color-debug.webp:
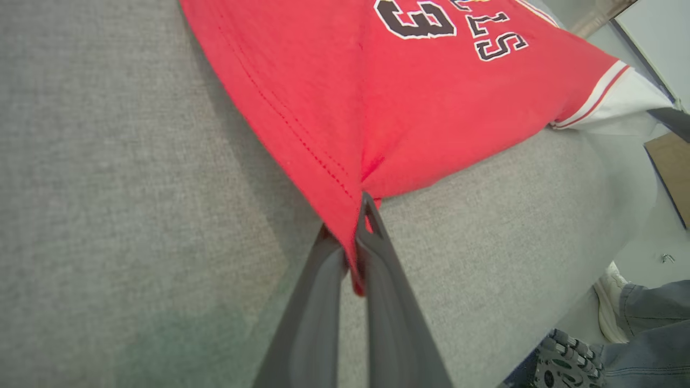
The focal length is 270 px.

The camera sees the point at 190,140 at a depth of 11.3 cm.
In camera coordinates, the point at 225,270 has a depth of 10.4 cm.
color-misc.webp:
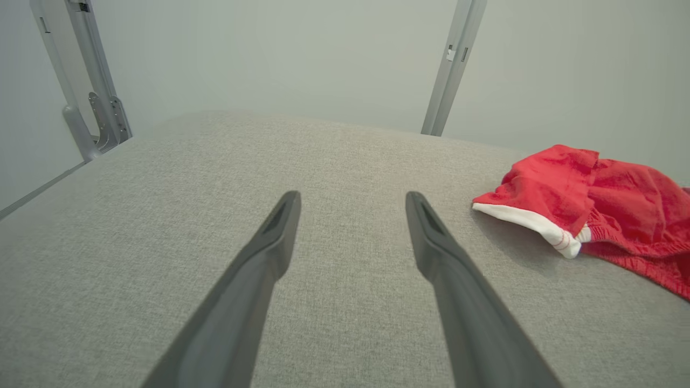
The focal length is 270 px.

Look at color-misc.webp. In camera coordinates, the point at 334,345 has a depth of 17.7 cm.
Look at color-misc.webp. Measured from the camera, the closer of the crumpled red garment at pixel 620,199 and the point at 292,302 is the point at 292,302.
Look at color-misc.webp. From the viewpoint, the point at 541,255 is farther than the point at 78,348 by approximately 9.5 cm.
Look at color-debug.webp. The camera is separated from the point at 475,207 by 17.2 cm.
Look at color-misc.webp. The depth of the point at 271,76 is 75.5 cm.
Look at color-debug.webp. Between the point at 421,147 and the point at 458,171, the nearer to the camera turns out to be the point at 421,147.
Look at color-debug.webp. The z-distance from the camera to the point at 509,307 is 16.8 cm.
